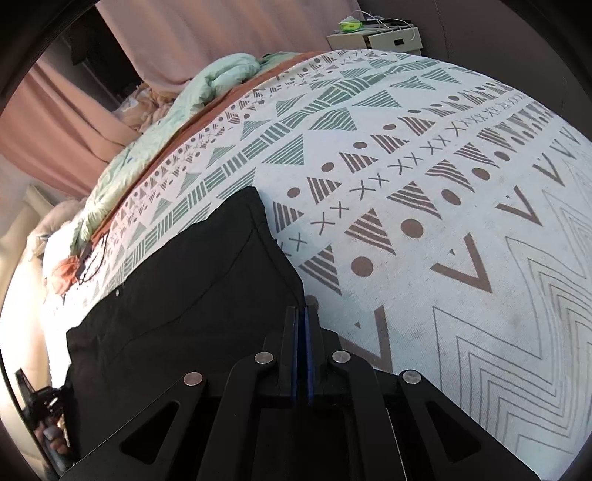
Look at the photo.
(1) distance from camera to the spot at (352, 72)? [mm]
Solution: Approx. 340 mm.
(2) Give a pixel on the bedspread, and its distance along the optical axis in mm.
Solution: (425, 221), 151 mm
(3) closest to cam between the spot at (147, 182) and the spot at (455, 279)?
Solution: The spot at (455, 279).
